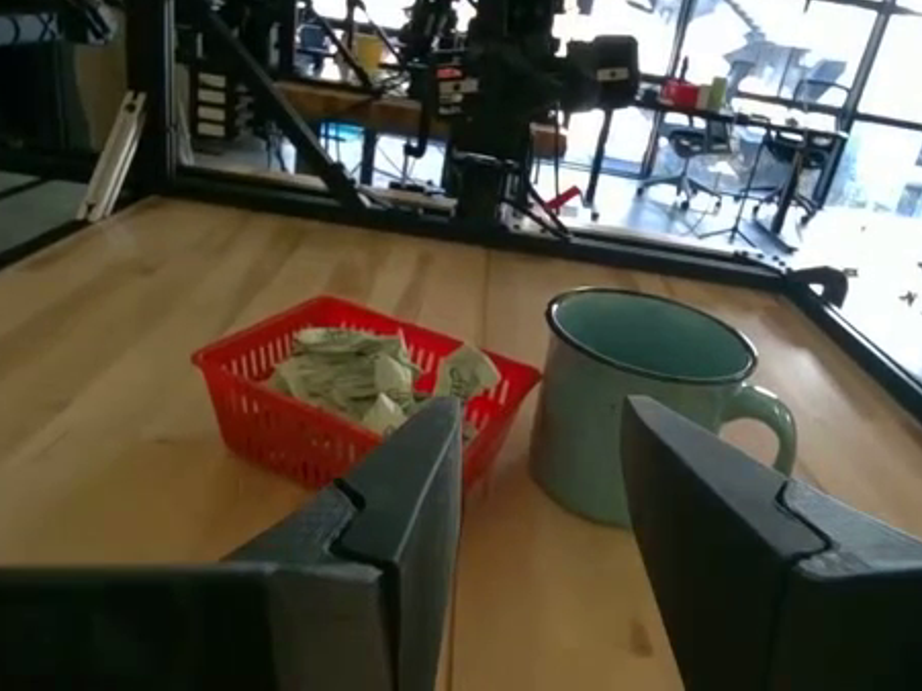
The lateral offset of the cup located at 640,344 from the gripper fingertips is 7.7 cm right.
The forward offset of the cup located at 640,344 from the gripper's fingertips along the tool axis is 26.9 cm.
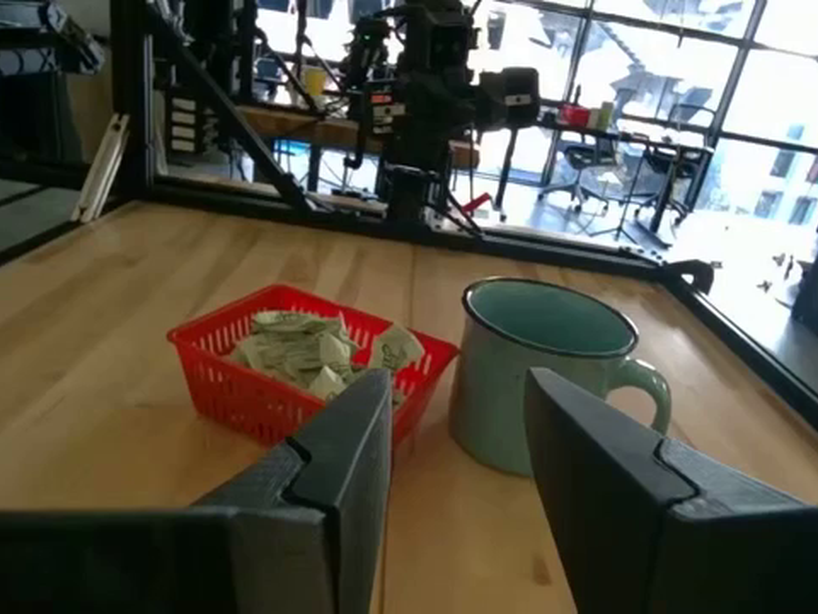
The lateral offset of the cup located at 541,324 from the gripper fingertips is 7.7 cm right.
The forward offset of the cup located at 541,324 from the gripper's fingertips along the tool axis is 26.8 cm.
